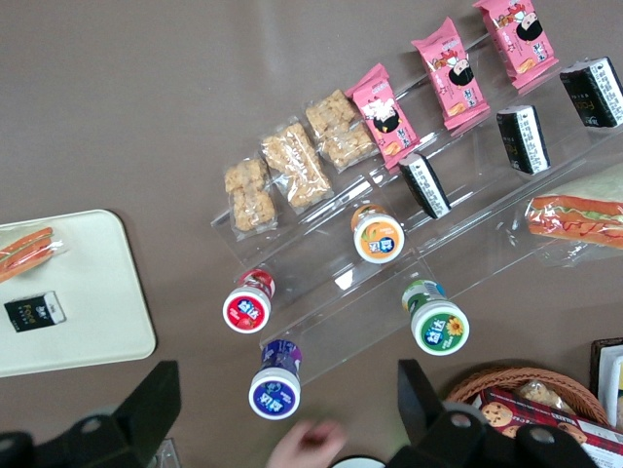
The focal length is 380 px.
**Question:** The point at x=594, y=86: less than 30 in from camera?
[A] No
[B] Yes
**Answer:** [B] Yes

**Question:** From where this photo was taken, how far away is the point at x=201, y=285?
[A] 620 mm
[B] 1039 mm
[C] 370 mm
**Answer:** [A] 620 mm

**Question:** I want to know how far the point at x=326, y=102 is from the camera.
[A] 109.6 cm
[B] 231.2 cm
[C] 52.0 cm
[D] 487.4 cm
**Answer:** [C] 52.0 cm

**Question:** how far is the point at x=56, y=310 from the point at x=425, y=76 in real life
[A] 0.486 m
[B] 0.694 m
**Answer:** [B] 0.694 m

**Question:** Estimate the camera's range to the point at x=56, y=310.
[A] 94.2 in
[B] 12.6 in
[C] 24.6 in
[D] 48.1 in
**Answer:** [C] 24.6 in

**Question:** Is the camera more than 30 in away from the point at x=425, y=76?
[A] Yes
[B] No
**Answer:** [B] No

